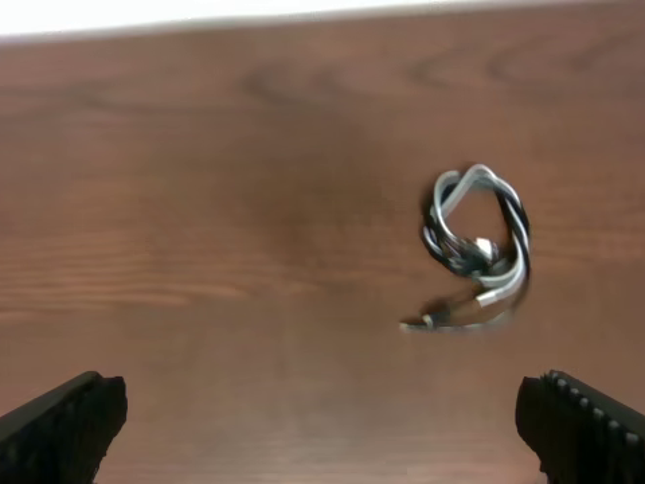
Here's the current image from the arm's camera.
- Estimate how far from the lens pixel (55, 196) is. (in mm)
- 470 mm
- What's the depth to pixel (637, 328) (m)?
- 0.418 m
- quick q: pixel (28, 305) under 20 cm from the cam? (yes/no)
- no
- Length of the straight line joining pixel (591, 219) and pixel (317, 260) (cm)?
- 29.0 cm
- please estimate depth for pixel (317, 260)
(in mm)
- 443 mm
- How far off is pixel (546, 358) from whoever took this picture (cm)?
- 41.1 cm
